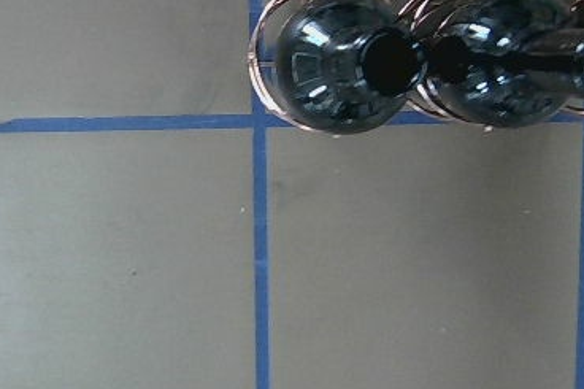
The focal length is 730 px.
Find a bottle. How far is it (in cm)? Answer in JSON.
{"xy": [351, 62], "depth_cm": 27.2}
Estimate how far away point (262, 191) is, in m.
0.526
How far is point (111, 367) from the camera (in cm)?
53.8
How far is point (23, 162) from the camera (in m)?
0.521
